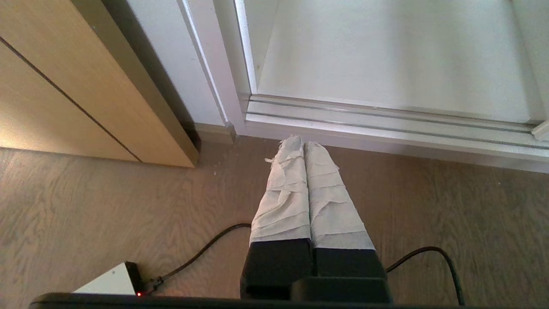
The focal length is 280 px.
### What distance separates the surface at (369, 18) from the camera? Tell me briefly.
Looks like 36.9 in.

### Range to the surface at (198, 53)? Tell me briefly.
Depth: 20.9 in.

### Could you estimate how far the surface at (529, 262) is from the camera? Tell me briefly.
26.4 in from the camera.

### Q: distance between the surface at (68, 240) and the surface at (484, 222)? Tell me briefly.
Around 42.2 in, point to point.

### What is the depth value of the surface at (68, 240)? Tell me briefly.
About 28.0 in from the camera.

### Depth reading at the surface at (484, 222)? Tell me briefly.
Roughly 28.1 in.

